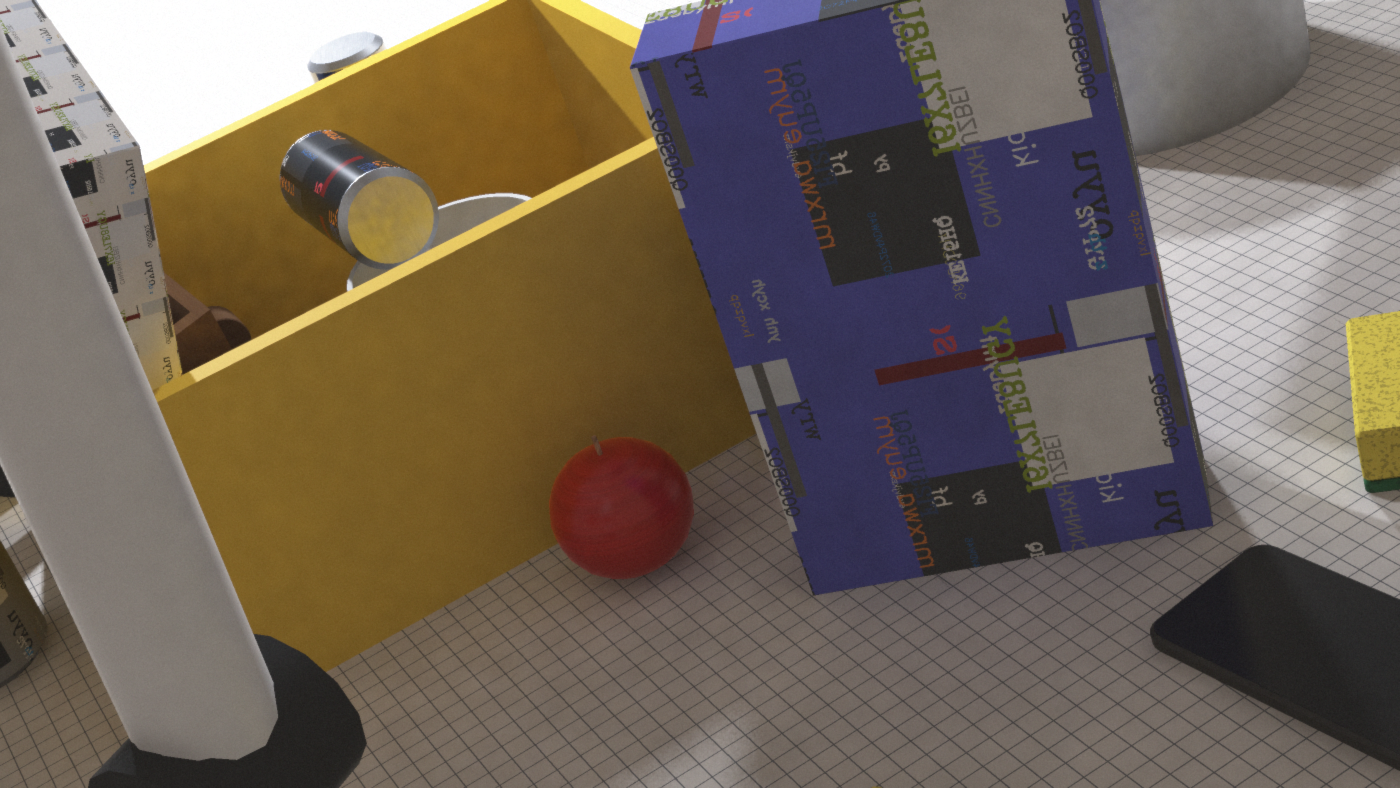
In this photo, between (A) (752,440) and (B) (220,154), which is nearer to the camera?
(A) (752,440)

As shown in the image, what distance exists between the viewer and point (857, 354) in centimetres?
95.3

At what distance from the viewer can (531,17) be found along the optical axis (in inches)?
52.58

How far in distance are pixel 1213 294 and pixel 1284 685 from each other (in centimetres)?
31.8

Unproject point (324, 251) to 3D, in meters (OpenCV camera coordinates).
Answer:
(-0.223, -0.085, 1.328)

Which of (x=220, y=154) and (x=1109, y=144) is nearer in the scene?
(x=1109, y=144)

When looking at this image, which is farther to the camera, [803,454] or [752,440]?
[752,440]

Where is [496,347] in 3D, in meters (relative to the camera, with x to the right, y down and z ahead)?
(-0.098, -0.022, 1.076)

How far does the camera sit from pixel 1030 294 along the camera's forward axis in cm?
92.7

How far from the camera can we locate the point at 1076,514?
98.5cm

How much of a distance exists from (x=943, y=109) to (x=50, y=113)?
40.3 cm

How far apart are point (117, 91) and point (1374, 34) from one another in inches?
43.78

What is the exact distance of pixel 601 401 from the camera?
43.80 inches

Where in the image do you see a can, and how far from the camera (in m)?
(359, 199), 1.122 m

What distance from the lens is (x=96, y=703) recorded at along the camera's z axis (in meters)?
1.134

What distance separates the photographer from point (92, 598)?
0.696m

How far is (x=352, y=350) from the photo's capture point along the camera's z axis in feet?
3.420

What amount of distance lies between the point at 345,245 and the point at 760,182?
0.297 metres
